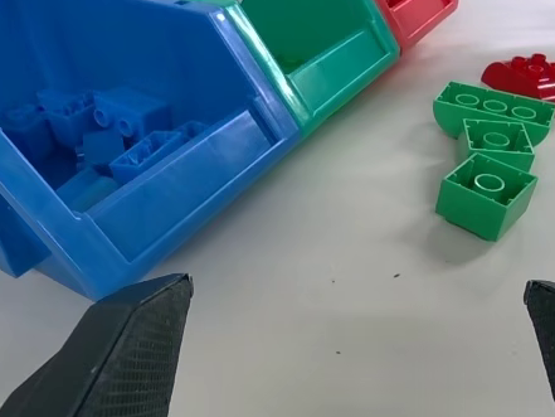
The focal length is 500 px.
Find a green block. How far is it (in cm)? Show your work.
Pixel: (485, 194)
Edge pixels: (447, 176), (522, 214)
Size in pixels = √((522 - 447)² + (214 - 176)²) = 84 px
Physical size ≈ 3.6 cm
Depth = focal length × physical size / size in pixels = 500 × 3.6 / 84 = 21.4 cm
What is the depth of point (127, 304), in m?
0.077
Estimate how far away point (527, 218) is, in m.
0.232
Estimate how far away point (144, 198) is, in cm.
17.0
